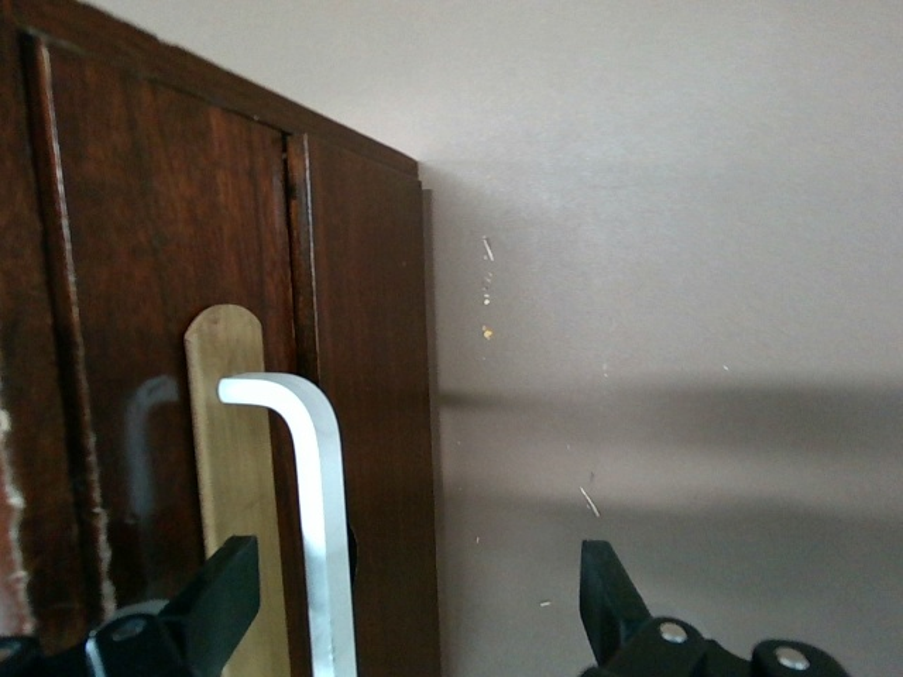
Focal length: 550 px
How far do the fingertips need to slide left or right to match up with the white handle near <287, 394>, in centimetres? left by 3.6
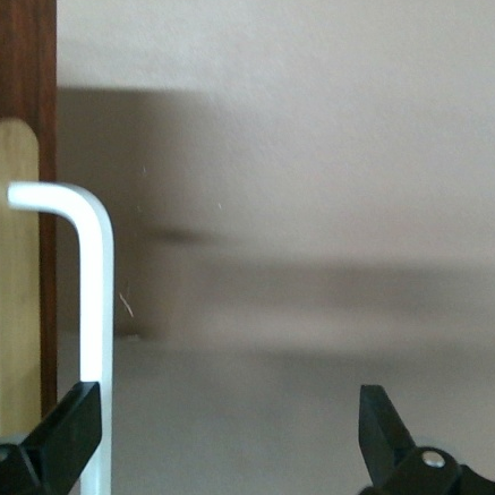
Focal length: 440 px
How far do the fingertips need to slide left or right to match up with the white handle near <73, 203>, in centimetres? left by 5.1
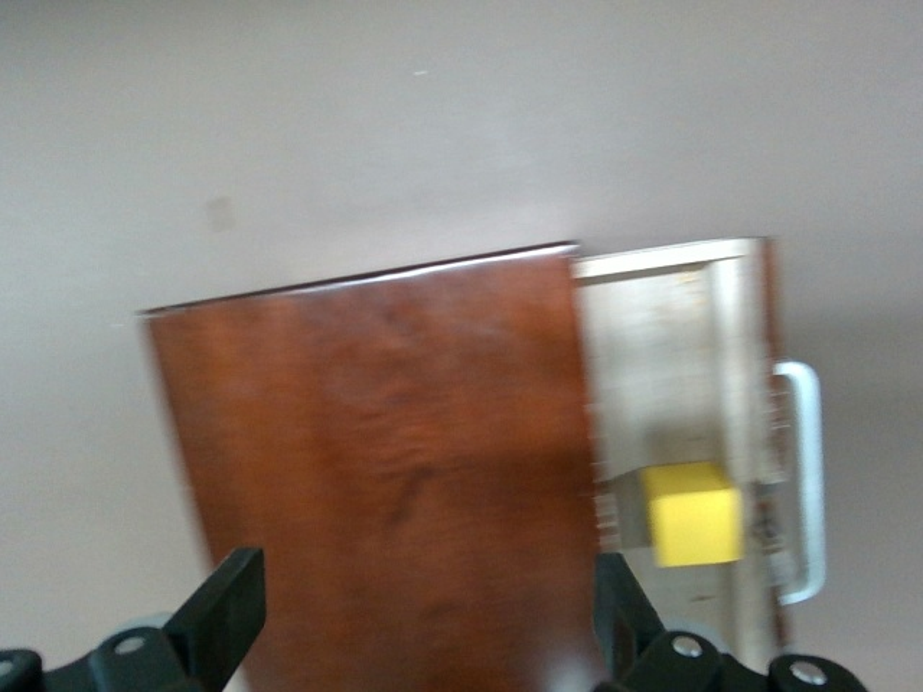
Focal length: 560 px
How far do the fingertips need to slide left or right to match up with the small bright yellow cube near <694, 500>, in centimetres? right by 15.1
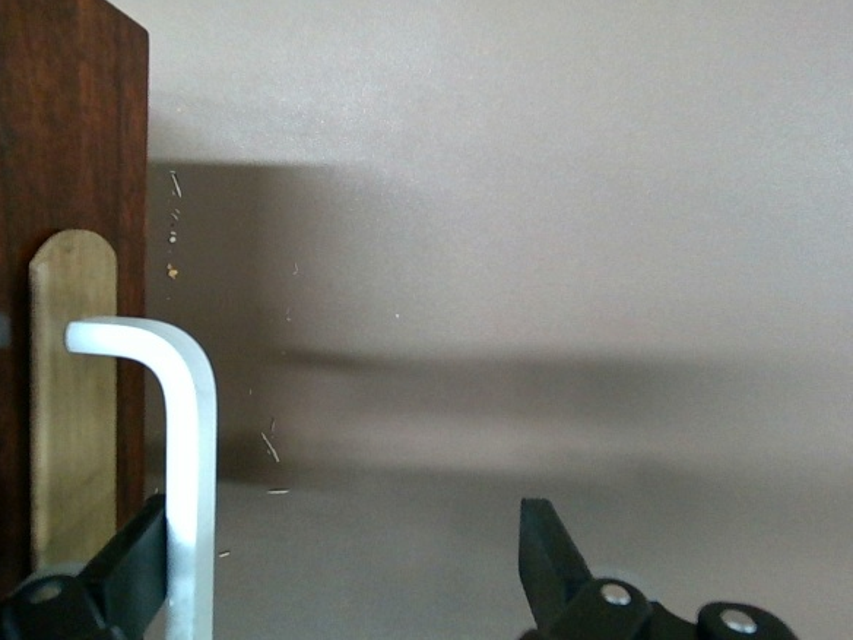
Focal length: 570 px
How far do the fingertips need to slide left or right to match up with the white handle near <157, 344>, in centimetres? left by 4.5
